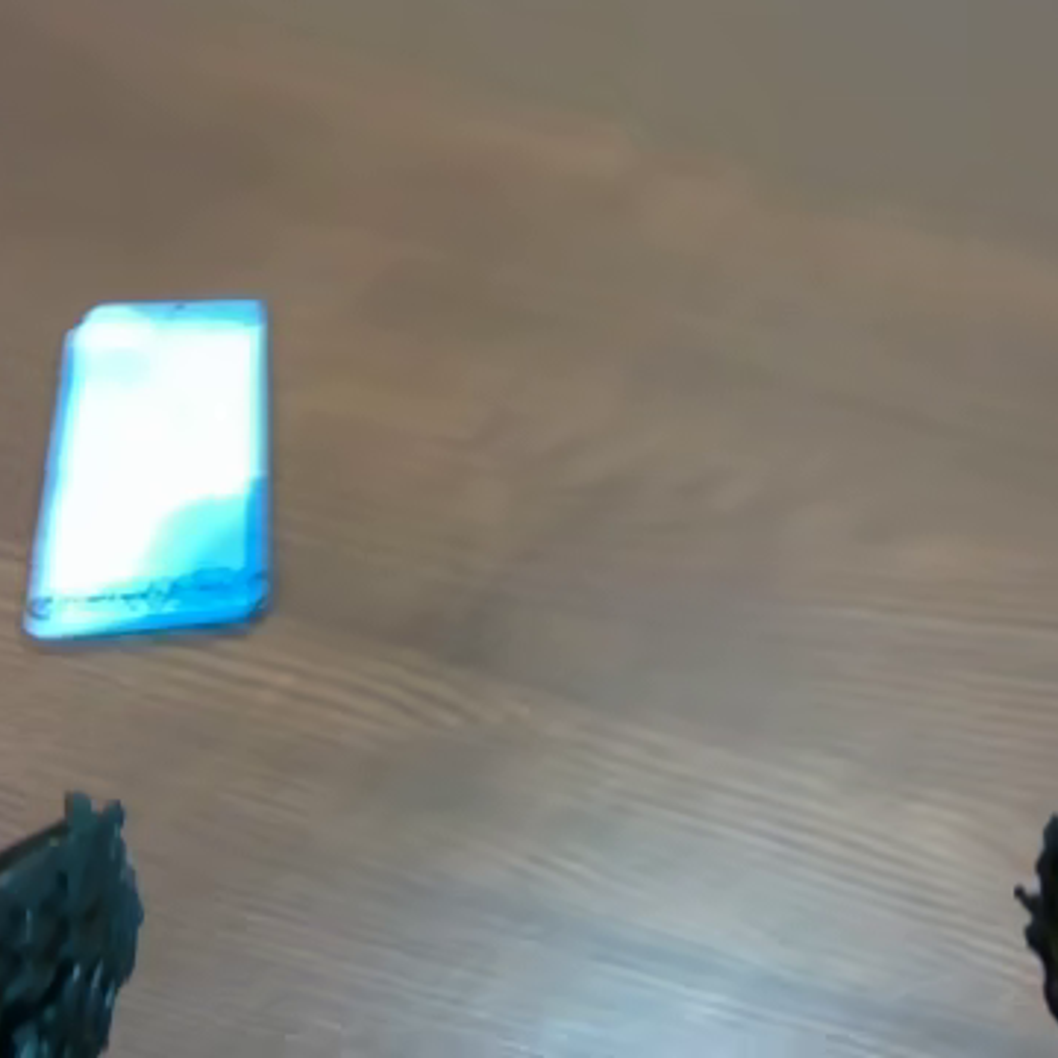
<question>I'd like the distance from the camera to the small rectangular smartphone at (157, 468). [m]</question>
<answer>0.36</answer>
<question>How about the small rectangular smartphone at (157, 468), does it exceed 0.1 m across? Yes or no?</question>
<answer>No.</answer>
